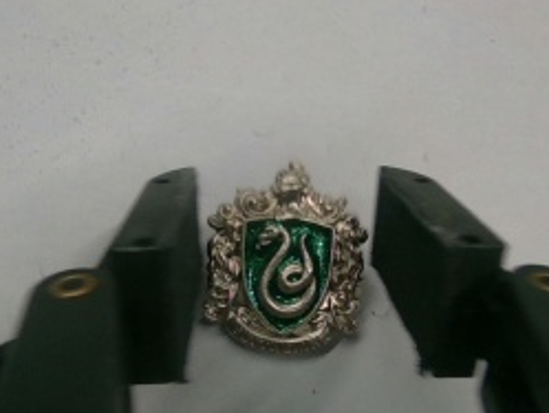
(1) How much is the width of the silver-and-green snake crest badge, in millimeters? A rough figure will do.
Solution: 31 mm
